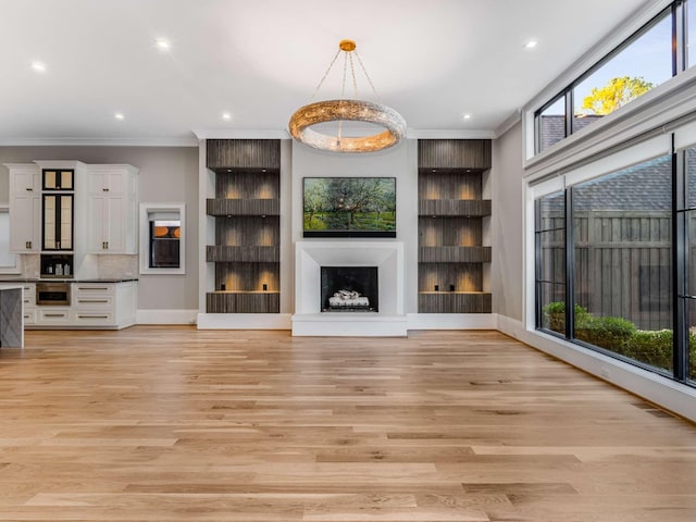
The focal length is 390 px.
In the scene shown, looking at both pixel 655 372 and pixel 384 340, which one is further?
pixel 384 340

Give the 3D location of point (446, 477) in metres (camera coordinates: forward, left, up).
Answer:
(2.01, -0.50, -1.10)

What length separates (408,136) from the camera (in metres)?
6.42

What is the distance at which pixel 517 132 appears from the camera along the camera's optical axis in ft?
18.7

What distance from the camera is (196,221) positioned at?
22.7ft

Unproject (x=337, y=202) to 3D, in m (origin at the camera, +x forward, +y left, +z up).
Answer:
(6.36, 0.17, 0.94)

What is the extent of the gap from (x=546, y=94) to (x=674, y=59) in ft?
6.30

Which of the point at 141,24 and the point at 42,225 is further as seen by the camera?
the point at 42,225

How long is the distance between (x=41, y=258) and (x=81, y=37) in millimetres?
4403

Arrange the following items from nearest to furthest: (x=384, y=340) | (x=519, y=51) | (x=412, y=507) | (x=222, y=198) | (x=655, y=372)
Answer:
1. (x=412, y=507)
2. (x=655, y=372)
3. (x=519, y=51)
4. (x=384, y=340)
5. (x=222, y=198)

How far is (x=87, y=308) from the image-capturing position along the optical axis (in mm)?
6301

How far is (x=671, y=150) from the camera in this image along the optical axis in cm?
296

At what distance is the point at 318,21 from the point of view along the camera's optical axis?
3467mm

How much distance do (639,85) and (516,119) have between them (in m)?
2.35

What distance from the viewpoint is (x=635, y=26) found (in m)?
3.42

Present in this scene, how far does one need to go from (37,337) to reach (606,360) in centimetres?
722

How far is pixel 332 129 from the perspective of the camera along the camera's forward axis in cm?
623

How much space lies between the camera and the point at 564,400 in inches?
124

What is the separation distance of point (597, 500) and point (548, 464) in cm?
33

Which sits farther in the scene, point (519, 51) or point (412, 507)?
point (519, 51)

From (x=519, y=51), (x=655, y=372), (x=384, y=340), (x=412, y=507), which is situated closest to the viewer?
(x=412, y=507)

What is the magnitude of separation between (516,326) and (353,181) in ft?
10.9

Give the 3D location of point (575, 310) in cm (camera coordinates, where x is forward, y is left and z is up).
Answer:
(450, -261, -57)
